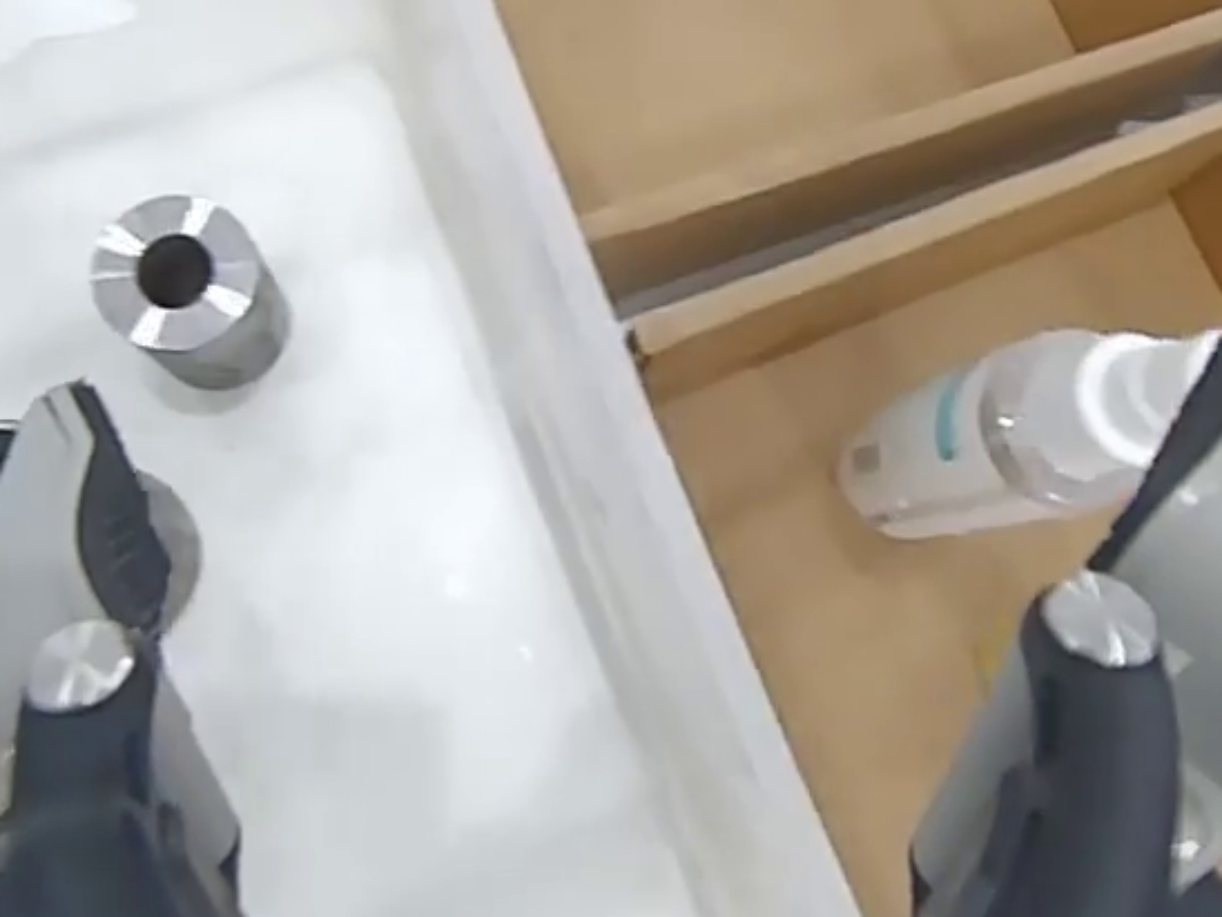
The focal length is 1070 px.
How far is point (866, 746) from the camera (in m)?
0.291
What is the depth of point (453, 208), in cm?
30.7
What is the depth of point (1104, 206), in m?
0.307
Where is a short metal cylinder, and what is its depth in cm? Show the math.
Position in the image: (181, 282)
Opposite edges: (139, 346), (251, 234)
Apparent size = √((251 - 139)² + (346 - 234)²) = 158 px
Physical size ≈ 3.6 cm
Distance = focal length × physical size / apparent size = 1070 × 3.6 / 158 = 24.4 cm
